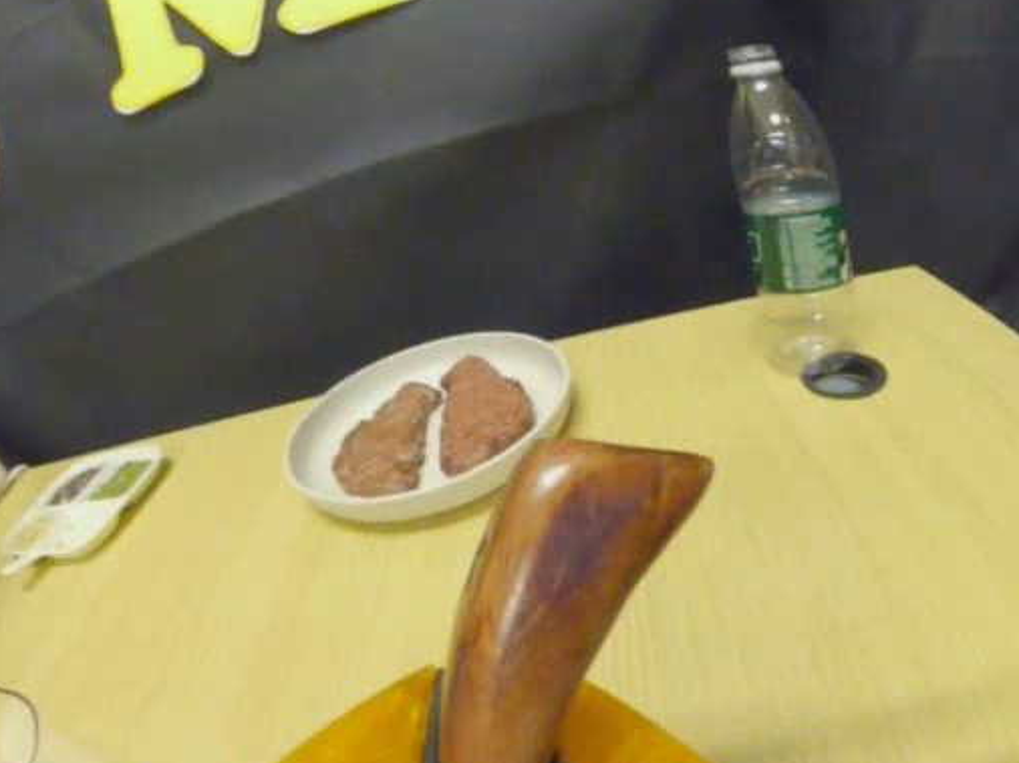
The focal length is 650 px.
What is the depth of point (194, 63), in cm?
50.9
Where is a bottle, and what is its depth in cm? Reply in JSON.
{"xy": [782, 151], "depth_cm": 31.4}
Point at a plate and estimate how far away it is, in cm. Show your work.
Location: (522, 359)
Endpoints: (292, 481), (568, 375)
Apparent size = √((568 - 292)² + (481 - 375)²) = 296 px
Physical size ≈ 20.0 cm
Distance = focal length · physical size / apparent size = 650 · 20.0 / 296 = 43.9 cm
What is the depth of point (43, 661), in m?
0.33
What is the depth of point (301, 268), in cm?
61.8
